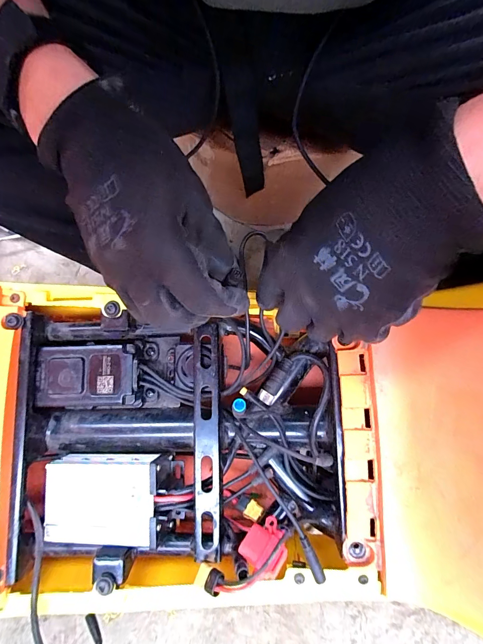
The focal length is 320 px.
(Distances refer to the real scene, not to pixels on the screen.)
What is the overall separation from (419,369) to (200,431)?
0.18 metres

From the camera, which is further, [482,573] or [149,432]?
[149,432]

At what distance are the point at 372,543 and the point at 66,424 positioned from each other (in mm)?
289

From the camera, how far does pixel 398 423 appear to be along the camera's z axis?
238 millimetres

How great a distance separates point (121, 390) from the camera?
29.8 centimetres

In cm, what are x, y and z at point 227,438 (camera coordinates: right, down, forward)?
(-1.3, 11.0, 30.4)

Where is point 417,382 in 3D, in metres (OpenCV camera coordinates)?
(0.127, 0.043, 0.233)

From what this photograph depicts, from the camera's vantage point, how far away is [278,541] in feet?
0.81

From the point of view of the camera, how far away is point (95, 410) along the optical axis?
32.0cm

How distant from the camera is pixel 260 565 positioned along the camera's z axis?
0.788 ft

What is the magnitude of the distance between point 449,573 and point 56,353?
1.151ft

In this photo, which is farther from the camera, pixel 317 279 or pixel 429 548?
pixel 429 548

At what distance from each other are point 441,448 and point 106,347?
0.28 m

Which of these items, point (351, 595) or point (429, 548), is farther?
point (351, 595)

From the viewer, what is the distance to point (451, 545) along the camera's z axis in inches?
8.17

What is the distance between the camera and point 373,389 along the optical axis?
255 mm

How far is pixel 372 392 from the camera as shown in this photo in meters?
0.26

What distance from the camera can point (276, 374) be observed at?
11.70 inches

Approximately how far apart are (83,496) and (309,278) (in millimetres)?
298

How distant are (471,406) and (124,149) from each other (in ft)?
0.81

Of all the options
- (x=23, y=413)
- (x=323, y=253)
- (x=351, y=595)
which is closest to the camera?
(x=323, y=253)

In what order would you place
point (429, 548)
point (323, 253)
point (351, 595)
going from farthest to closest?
point (351, 595)
point (429, 548)
point (323, 253)

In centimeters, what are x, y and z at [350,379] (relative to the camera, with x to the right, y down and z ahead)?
(9.0, 4.7, 26.6)
